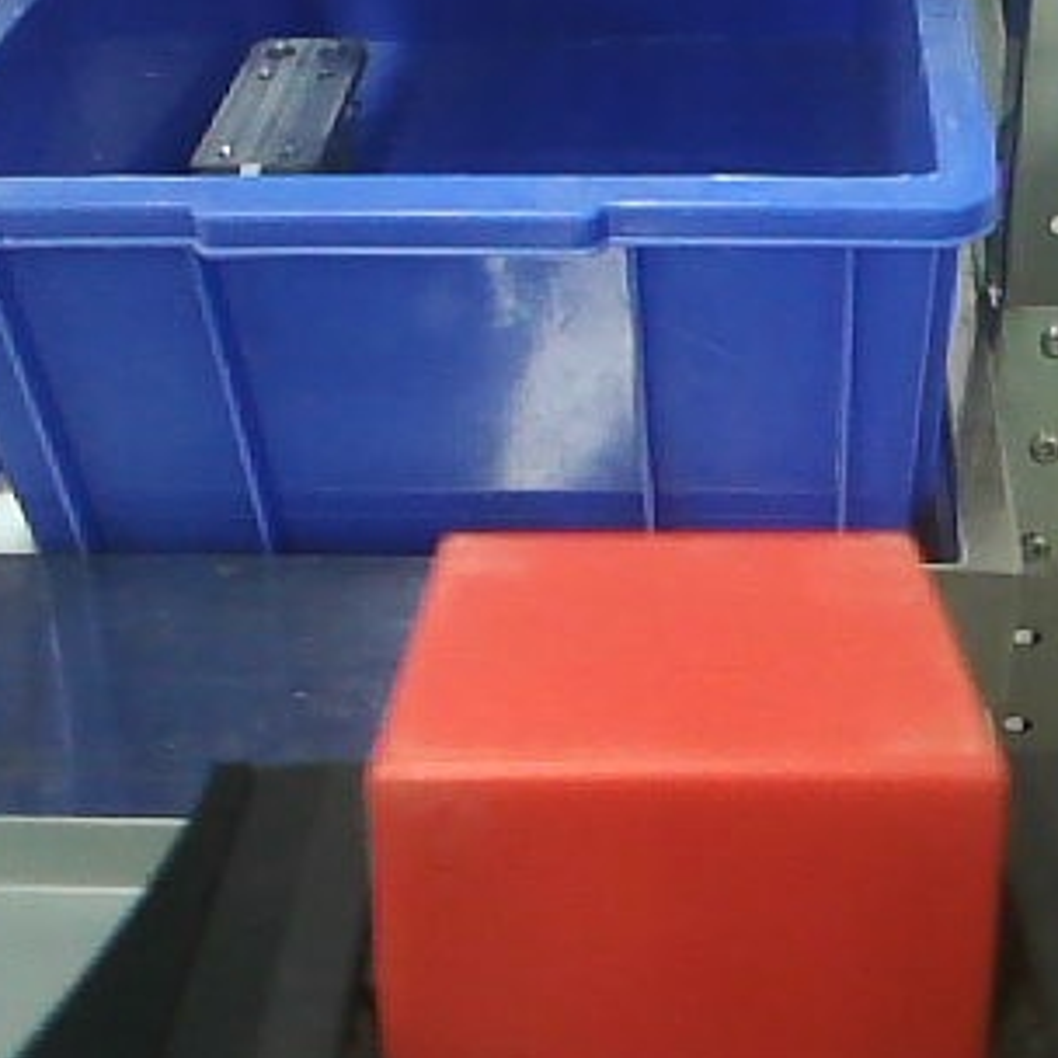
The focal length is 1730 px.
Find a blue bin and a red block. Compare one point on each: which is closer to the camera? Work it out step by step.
Blue bin: at (624, 259), depth ≈ 49.7 cm
Red block: at (694, 781), depth ≈ 9.2 cm
Comparison: 9.2 < 49.7
Closer to the camera: red block
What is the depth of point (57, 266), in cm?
51.7
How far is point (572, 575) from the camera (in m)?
0.115
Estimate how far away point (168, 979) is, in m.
0.091
